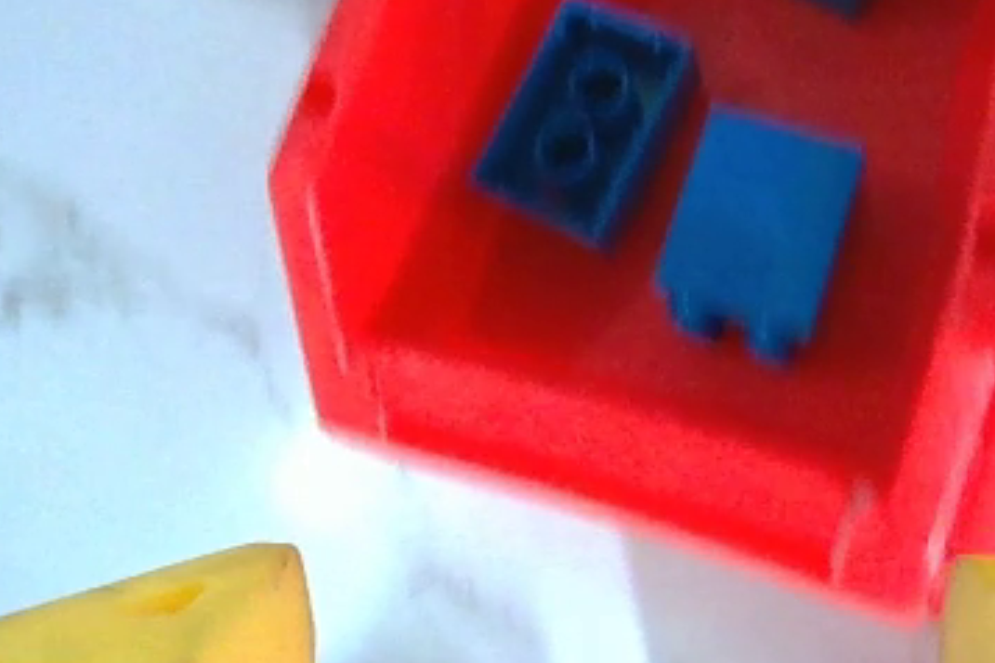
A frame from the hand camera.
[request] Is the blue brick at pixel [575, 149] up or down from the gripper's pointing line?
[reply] down
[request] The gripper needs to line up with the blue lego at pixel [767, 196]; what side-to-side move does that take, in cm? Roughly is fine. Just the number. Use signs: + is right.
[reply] +3
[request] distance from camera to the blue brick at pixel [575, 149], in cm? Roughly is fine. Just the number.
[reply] 24
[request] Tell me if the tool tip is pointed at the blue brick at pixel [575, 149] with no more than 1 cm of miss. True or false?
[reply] false
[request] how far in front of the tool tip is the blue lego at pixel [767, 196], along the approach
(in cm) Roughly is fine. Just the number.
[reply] 12
